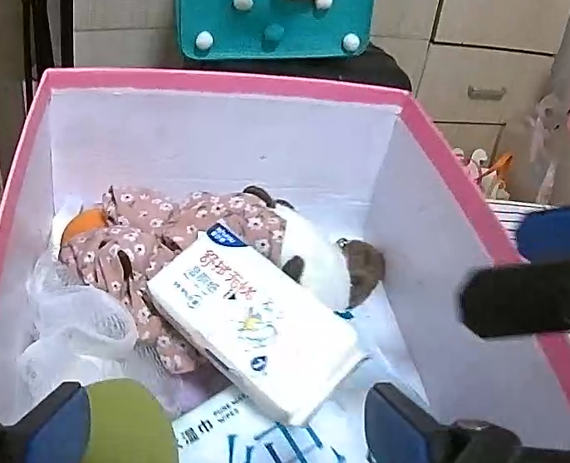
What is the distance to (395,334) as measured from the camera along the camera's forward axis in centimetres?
34.3

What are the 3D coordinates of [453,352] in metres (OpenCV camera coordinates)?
(0.081, 0.057, 0.286)

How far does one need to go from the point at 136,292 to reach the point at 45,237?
0.326 feet

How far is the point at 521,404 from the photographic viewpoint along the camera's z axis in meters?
0.229

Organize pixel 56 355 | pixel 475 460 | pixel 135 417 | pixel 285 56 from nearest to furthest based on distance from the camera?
pixel 475 460 → pixel 135 417 → pixel 56 355 → pixel 285 56

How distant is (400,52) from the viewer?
1.189 m

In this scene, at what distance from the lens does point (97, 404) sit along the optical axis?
20.3 centimetres

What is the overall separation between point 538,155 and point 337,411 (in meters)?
1.208

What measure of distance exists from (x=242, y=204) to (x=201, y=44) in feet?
2.183

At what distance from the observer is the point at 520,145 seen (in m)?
1.325

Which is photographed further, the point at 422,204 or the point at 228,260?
the point at 422,204

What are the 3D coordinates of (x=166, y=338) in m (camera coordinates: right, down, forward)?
(-0.047, 0.043, 0.241)

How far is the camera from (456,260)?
0.288 meters

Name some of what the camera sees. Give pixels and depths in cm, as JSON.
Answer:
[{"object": "pink box", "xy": [231, 82], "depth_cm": 32.5}, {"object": "tissue pack", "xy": [256, 340], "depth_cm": 22.7}]

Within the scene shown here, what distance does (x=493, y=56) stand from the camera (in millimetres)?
1247

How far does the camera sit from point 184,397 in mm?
241

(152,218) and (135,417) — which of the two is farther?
(152,218)

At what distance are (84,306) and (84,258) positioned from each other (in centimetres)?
2.1
